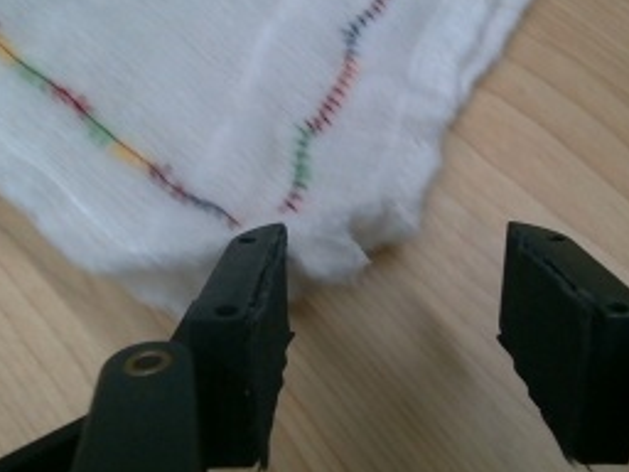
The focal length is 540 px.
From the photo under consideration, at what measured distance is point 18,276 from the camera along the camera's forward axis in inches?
4.88

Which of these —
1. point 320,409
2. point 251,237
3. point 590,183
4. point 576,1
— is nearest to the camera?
point 251,237

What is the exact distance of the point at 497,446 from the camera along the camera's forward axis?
11.4 cm

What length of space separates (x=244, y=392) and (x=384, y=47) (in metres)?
0.10

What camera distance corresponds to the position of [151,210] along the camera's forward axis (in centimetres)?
11.0

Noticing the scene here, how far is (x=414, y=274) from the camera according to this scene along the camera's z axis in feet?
0.41

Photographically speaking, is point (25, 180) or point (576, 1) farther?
point (576, 1)

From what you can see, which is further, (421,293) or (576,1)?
(576,1)

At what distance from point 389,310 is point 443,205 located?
0.101 ft

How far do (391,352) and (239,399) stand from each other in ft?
0.19

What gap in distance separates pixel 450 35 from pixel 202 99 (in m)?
0.07

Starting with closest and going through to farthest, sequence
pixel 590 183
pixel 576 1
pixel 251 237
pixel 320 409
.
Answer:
pixel 251 237 < pixel 320 409 < pixel 590 183 < pixel 576 1

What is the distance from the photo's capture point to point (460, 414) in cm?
11.6

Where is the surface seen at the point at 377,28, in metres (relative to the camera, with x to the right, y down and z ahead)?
(0.017, -0.055, 0.140)

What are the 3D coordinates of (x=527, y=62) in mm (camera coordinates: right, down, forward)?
(62, -50, 149)

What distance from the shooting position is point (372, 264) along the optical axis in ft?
0.39

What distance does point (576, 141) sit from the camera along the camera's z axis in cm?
14.1

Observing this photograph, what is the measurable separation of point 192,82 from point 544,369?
0.10m

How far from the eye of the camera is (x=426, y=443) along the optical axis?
0.372ft

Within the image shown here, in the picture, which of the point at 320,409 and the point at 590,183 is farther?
the point at 590,183

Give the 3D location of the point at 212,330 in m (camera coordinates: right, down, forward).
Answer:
(-0.013, 0.012, 0.069)

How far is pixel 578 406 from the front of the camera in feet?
0.22
